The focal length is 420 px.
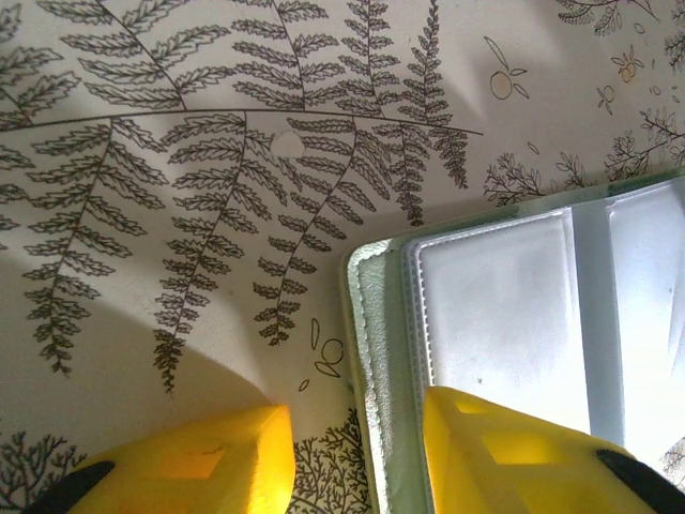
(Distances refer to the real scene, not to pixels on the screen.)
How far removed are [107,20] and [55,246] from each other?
0.041m

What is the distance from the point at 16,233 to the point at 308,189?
5.3 centimetres

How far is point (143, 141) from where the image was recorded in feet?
0.251

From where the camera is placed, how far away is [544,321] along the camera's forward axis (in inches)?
4.91

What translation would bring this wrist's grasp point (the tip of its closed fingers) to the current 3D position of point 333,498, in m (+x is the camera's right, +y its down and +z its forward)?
(-0.005, 0.023, 0.005)

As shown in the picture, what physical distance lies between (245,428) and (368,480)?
1.77 inches

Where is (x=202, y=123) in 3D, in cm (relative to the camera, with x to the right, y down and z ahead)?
(-2.8, -2.6, 8.1)

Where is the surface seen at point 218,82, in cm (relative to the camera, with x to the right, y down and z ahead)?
(-2.5, -3.5, 8.2)

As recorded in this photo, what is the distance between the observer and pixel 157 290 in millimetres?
79

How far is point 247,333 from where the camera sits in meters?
0.087

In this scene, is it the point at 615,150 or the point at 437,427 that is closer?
the point at 437,427

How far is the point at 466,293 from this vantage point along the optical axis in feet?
0.358

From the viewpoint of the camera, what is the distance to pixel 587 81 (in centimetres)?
13.6

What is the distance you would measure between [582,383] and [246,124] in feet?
0.430

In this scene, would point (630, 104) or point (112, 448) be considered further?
point (630, 104)

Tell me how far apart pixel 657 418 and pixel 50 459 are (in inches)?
7.85

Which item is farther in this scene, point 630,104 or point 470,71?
point 630,104

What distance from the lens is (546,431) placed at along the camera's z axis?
0.229 ft

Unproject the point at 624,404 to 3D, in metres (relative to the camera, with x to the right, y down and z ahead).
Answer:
(0.101, 0.053, 0.150)

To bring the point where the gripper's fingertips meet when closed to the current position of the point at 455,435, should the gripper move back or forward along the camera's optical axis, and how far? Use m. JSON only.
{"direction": "back", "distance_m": 0.024}

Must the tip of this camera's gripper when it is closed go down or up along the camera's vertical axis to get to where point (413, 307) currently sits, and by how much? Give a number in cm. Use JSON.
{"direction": "up", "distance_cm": 2.2}

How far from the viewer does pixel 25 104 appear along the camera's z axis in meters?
0.068

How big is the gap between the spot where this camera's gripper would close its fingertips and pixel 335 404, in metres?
0.006

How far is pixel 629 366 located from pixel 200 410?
14.8 centimetres

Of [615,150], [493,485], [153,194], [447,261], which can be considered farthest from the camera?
[615,150]

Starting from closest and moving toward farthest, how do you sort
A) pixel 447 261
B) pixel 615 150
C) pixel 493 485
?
1. pixel 493 485
2. pixel 447 261
3. pixel 615 150

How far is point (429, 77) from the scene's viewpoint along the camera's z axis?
4.18 inches
